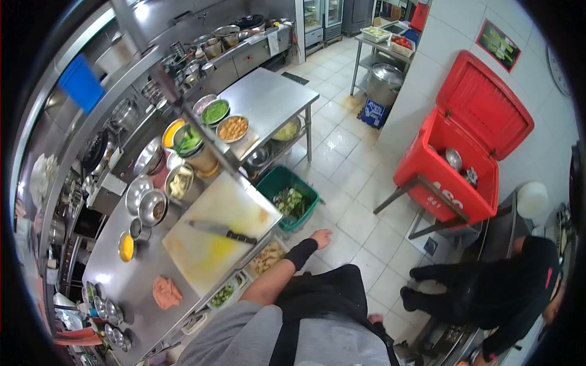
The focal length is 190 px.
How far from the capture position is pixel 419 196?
3.456 ft

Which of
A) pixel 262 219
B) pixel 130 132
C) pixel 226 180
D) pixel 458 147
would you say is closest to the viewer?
pixel 262 219

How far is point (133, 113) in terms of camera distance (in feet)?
4.65

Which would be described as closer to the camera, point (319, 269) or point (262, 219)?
point (262, 219)

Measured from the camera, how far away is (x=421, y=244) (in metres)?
1.45

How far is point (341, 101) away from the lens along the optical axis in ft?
7.24

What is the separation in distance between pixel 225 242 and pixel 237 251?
68mm

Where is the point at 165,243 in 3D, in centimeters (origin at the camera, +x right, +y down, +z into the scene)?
(-65.9, 27.6, 73.0)

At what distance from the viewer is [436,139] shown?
107.9 centimetres

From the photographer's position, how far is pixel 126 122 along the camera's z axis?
134.2 cm

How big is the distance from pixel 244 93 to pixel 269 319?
4.003 feet

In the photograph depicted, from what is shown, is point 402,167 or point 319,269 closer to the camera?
point 402,167

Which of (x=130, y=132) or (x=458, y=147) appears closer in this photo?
(x=458, y=147)

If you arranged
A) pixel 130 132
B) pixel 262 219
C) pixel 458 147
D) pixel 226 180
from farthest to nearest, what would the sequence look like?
pixel 130 132 > pixel 458 147 > pixel 226 180 > pixel 262 219

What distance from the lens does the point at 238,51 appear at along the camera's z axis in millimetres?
1633

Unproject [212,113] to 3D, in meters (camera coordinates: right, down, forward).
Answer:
(-0.474, -0.411, 0.905)

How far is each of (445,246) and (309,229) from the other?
4.672ft

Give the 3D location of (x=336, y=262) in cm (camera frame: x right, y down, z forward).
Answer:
(32.3, 61.9, 144.9)

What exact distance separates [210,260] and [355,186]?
4.634 ft

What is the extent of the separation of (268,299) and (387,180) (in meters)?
1.73

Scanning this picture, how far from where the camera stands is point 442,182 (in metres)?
0.81

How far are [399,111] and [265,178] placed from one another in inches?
48.99

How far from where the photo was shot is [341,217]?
5.312ft
